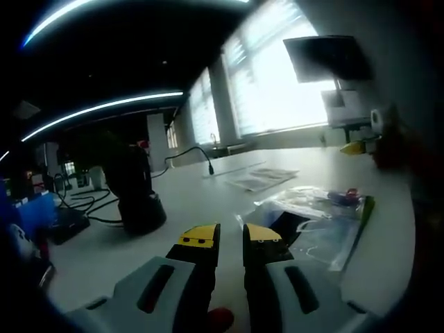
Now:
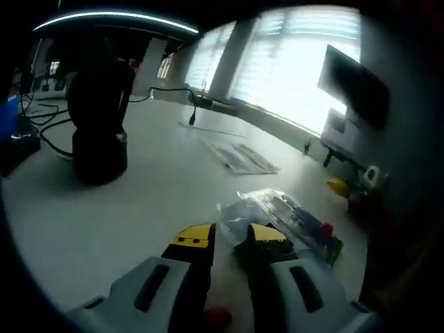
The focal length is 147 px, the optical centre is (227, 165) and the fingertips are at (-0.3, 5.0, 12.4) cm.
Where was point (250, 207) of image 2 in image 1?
[266, 208]
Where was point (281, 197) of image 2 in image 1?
[297, 190]
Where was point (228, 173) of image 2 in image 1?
[250, 194]
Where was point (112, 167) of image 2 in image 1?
[152, 218]
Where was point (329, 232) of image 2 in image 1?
[353, 195]
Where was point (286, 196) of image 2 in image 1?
[303, 188]
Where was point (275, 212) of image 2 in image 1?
[293, 203]
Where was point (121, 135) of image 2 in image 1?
[153, 195]
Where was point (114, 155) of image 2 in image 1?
[151, 209]
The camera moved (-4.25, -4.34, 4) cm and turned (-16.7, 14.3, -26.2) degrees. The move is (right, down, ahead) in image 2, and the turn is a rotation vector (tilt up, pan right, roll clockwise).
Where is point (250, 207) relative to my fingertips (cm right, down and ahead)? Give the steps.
Match in image 1: (266, 208)
Lens distortion: too large to triangulate
Depth ~ 18.8 cm
Right of the camera ~ 3.0 cm
Down from the camera ~ 5.6 cm
From the fingertips = (right, down, depth) - fingertips = (3.0, 5.6, 18.8) - (-0.3, 5.0, 12.4) = (3.3, 0.6, 6.4) cm
Between the fingers? no
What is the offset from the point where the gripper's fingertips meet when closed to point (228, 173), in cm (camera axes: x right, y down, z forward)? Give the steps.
Match in image 1: (250, 194)
Lens distortion: too large to triangulate
Depth ~ 27.5 cm
Right of the camera = (x - centre x) * depth / focal length = (228 - 227) * 27.5 / 147 = 0.2 cm
Down from the camera = (y - centre y) * depth / focal length = (173 - 165) * 27.5 / 147 = 1.5 cm
From the fingertips = (right, down, depth) - fingertips = (0.2, 1.5, 27.5) - (-0.3, 5.0, 12.4) = (0.5, -3.5, 15.1) cm
Between the fingers? no
